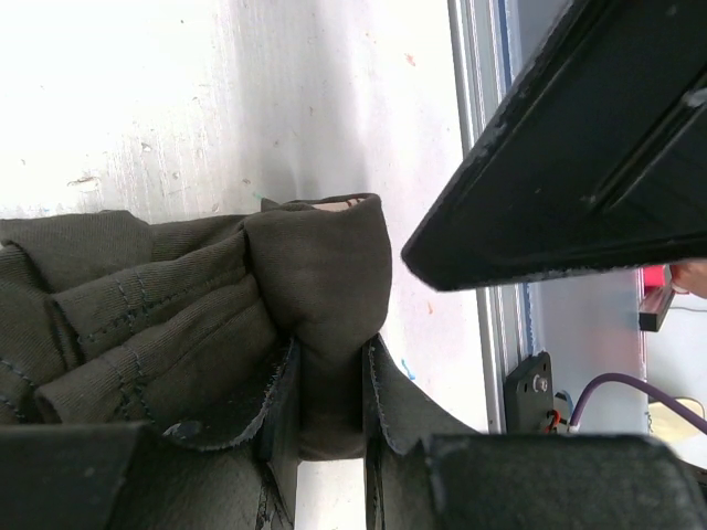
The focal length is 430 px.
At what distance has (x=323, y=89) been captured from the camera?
0.568 feet

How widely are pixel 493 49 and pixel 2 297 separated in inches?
12.07

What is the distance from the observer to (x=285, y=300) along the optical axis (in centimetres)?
12.3

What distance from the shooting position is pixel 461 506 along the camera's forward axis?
0.03 m

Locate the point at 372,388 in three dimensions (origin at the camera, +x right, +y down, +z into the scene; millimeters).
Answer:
(3, 27, 96)

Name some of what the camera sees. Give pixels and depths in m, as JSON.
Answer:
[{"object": "underwear", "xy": [320, 275], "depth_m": 0.122}]

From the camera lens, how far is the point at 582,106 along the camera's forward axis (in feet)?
0.22

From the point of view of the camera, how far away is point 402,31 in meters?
0.22

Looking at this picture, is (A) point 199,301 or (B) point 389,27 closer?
(A) point 199,301

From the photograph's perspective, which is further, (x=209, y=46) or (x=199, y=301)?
(x=209, y=46)

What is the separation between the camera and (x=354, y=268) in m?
0.12

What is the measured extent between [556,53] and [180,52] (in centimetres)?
11.0

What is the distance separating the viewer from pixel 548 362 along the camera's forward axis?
0.34m

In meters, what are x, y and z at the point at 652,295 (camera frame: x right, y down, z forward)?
(0.494, 0.045, 0.722)

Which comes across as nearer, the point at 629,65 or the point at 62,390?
the point at 629,65

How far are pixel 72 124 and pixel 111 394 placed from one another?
0.07 metres

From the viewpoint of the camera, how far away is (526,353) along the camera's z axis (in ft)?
1.08

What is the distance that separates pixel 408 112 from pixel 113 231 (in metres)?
0.16
